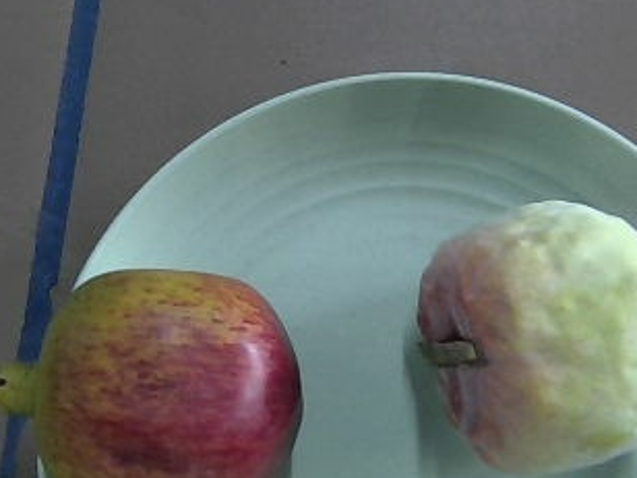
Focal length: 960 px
Estimate the true distance between the pale fruit at (563, 336) and the point at (226, 63). Tell me briefly. Answer: approx 17.1 centimeters
How far does the pale fruit at (563, 336) lie from the point of view of this shot? Tell me briefly. Answer: Estimated at 25.1 centimeters.
How much distance separates the camera from the pomegranate at (170, 390)? Tell me briefly. Answer: Roughly 25.1 centimeters from the viewpoint.
Need the farther of the point at (259, 373) and the point at (40, 189) from the camera. Tell me briefly. Answer: Probably the point at (40, 189).
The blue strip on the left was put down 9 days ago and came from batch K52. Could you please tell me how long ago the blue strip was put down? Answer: The blue strip was put down 9 days ago.
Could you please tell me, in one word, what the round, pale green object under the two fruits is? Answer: Plate
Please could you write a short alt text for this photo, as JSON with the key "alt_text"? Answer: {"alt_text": "A red and yellow fruit and a paler fruit with a short stem on a light green plate, with a strip of blue on the surface to the left."}
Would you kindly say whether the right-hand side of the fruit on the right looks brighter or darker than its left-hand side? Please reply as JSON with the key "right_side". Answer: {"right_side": "brighter"}
